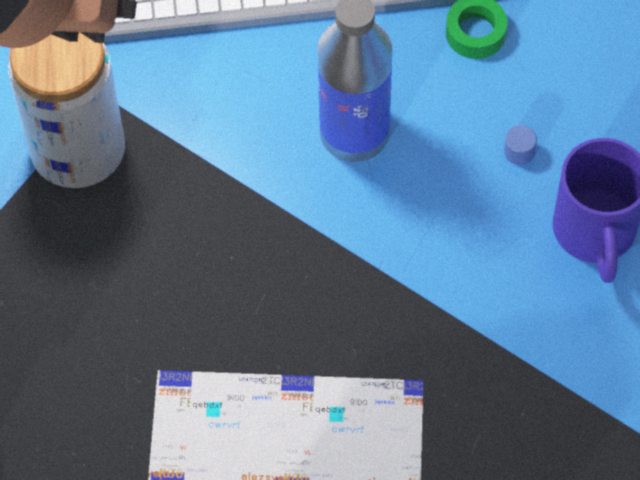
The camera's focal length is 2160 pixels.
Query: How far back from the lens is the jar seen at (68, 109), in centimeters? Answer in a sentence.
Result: It's roughly 167 centimeters from the lens.
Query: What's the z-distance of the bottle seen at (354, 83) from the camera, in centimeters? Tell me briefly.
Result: About 168 centimeters.
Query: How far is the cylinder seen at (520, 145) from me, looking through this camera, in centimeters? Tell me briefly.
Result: About 178 centimeters.
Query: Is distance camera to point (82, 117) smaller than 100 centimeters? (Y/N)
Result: N
